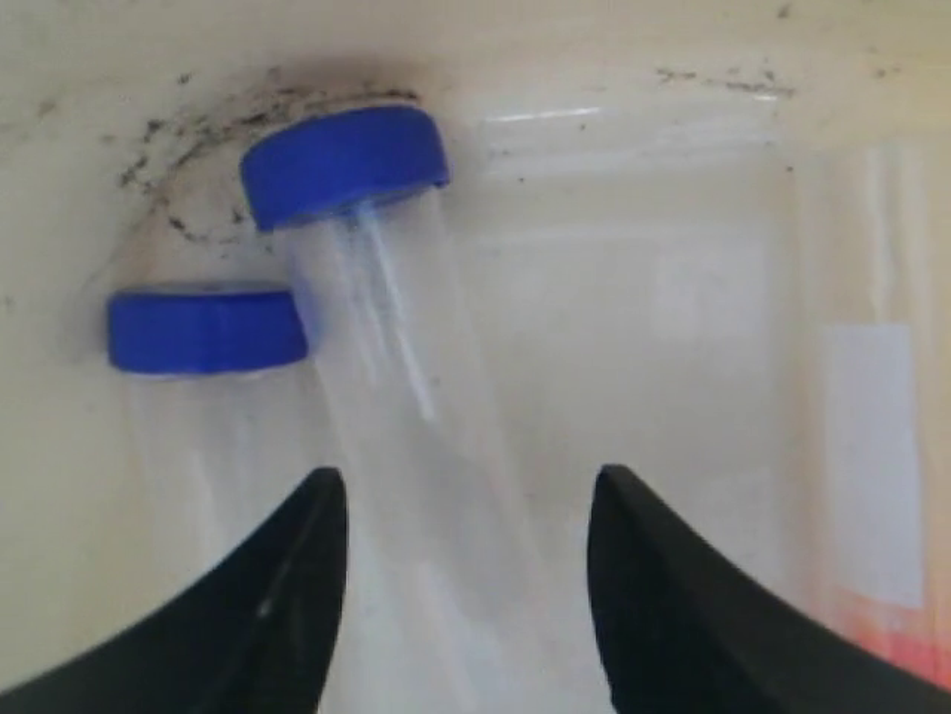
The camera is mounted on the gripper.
Gripper needs to go left or right to reach the blue-capped tube located at <390, 357>?
left
Along the approach axis only, how far from the fingertips to the blue-capped tube located at <390, 357>?
37 mm
